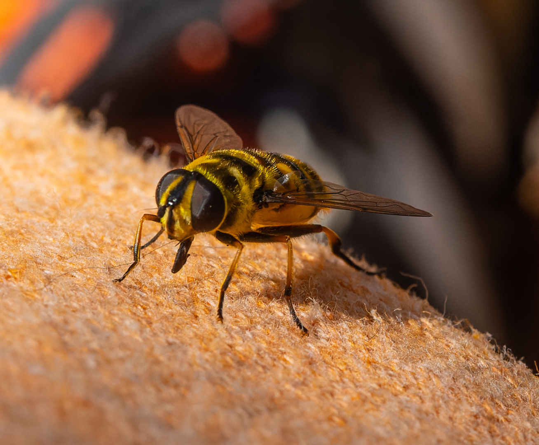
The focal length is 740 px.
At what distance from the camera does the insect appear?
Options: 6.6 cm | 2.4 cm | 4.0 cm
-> 4.0 cm
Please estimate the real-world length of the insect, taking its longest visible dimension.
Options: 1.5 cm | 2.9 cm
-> 1.5 cm
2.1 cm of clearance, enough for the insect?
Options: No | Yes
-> Yes
